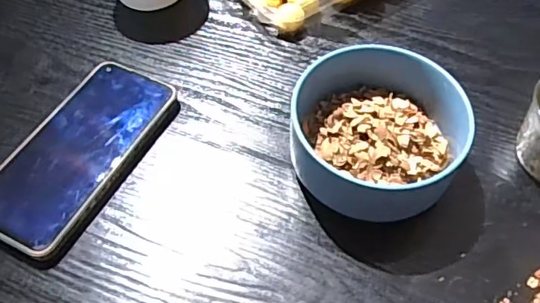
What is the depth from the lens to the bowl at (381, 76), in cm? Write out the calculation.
Opposite edges: (289, 130), (476, 130)
Actual span across the view ≈ 13.5 cm
Span in pixels = 476 - 289 = 187 px
Focal length ≈ 520 px
Depth = focal length × actual span / span in pixels = 520 × 13.5 / 187 = 37.5 cm
